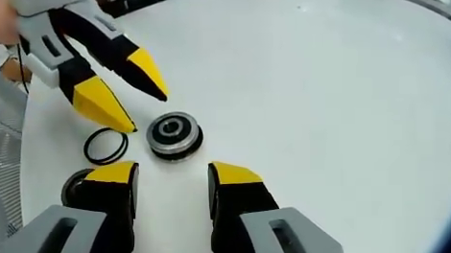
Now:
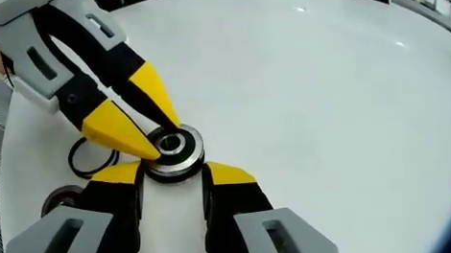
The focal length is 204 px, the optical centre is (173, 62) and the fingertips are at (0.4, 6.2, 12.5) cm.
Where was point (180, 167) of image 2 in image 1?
[178, 146]
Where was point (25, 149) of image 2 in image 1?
[43, 141]
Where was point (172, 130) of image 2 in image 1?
[172, 117]
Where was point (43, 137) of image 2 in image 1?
[60, 128]
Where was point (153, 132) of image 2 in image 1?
[157, 119]
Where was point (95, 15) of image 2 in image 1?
[100, 16]
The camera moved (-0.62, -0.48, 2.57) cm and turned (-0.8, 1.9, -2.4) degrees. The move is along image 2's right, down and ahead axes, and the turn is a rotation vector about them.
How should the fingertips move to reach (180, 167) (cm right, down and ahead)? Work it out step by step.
Match in image 1: (178, 146)
Lens distortion: too large to triangulate
Depth ~ 11.0 cm
Right of the camera ~ 0.4 cm
Down from the camera ~ 6.3 cm
From the fingertips = (right, down, depth) - fingertips = (0.4, 6.3, 11.0) - (0.4, 6.2, 12.5) = (0.0, 0.1, -1.5) cm
Between the fingers? yes
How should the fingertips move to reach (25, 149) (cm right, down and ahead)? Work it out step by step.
Match in image 1: (43, 141)
Lens distortion: too large to triangulate
Depth ~ 15.1 cm
Right of the camera ~ -14.9 cm
Down from the camera ~ 8.7 cm
From the fingertips = (right, down, depth) - fingertips = (-14.9, 8.7, 15.1) - (0.4, 6.2, 12.5) = (-15.3, 2.5, 2.6) cm
Between the fingers? no
